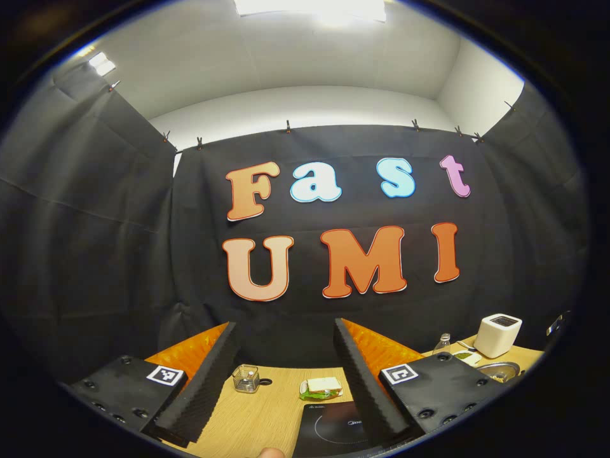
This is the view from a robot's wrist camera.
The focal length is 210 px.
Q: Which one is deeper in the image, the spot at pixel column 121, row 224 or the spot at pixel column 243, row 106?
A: the spot at pixel column 243, row 106
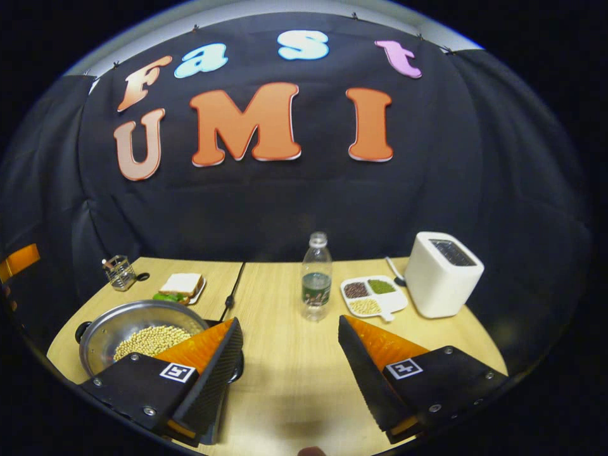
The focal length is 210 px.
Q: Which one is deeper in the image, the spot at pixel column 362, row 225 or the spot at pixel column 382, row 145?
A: the spot at pixel column 362, row 225
